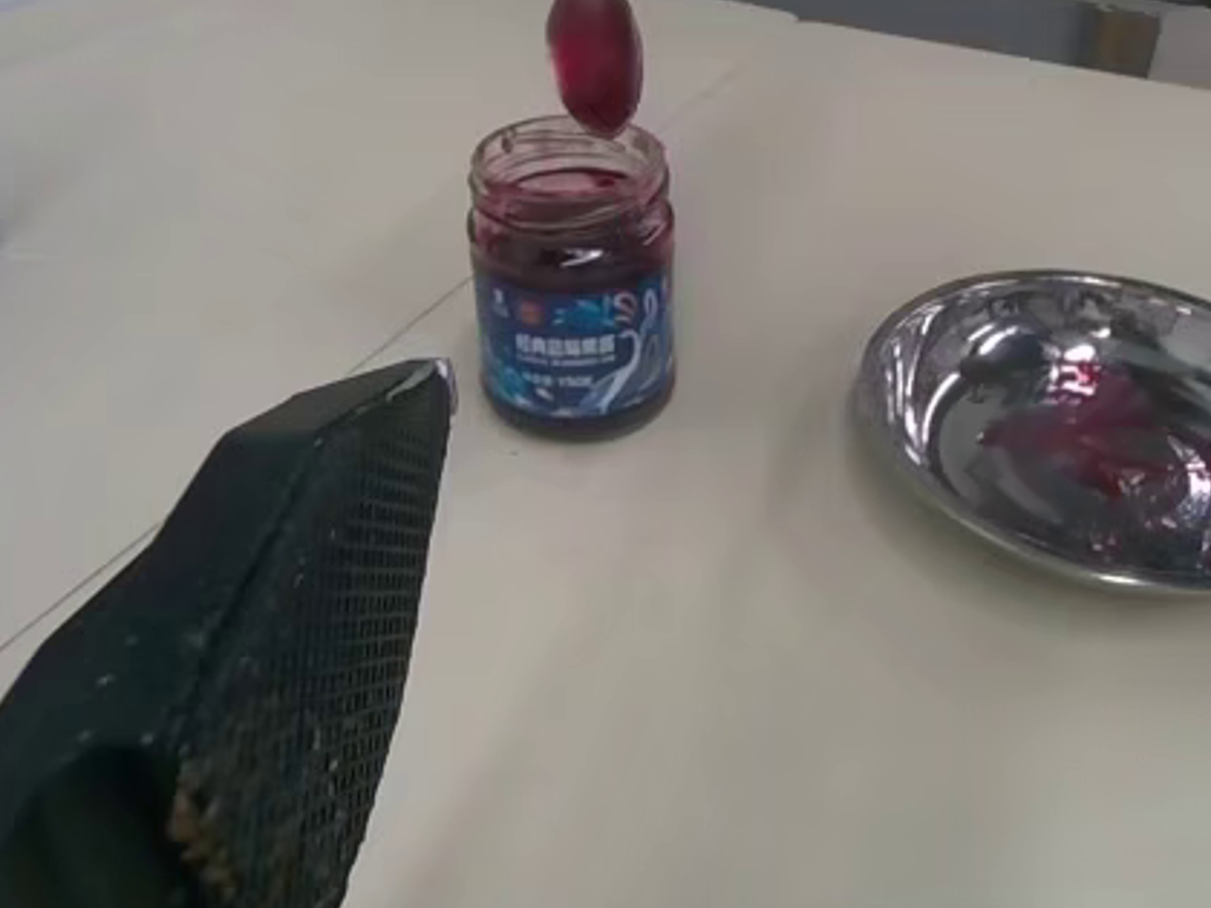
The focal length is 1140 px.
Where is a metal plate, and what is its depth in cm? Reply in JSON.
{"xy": [1050, 404], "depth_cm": 34.0}
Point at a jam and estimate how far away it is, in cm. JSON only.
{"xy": [569, 203], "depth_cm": 29.0}
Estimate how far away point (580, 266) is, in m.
0.296
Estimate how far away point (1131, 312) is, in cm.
35.7
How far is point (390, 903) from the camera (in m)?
0.211
